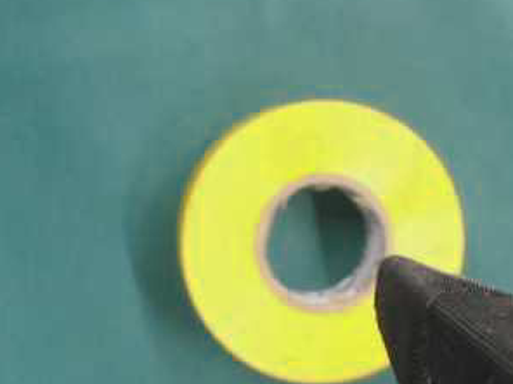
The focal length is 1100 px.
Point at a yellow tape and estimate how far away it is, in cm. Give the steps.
Pixel: (302, 338)
Edges: (228, 349), (401, 123)
Size in the image = sqrt((401 - 228)**2 + (349 - 123)**2) = 285 px
Physical size ~ 7.5 cm
Distance = focal length * physical size / size in the image = 1100 * 7.5 / 285 = 28.9 cm
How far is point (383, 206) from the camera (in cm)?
29.4
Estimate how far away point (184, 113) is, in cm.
30.6
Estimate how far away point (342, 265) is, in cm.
31.2
